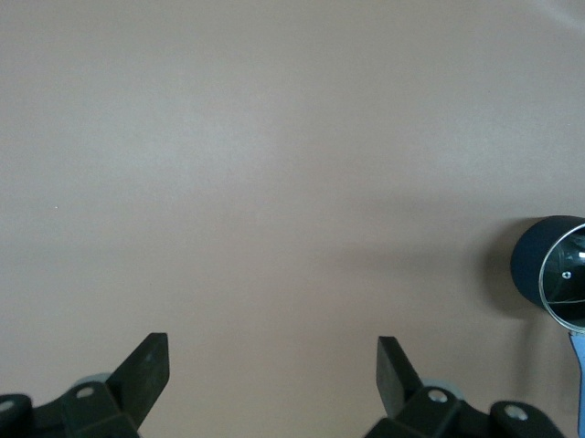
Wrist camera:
Input: Which of these is closer to the viewer: the spot at pixel <117, 149> or the spot at pixel <395, 349>?
Output: the spot at pixel <395, 349>
Input: Please determine how far apart the spot at pixel <395, 349> and the spot at pixel <117, 149> are.
Output: 0.594 meters
Input: What's the range from the camera to the spot at pixel <211, 138>?
Output: 0.585 meters
Input: So how far away from us is the spot at pixel <325, 204> in this picture?
Output: 0.593 meters
Input: Say the depth of the spot at pixel <285, 162>.
Output: 0.586 meters
Input: Report the depth value at the spot at pixel <324, 395>.
Output: 0.639 meters
Input: Depth reading at the spot at pixel <298, 221>?
Output: 0.598 meters
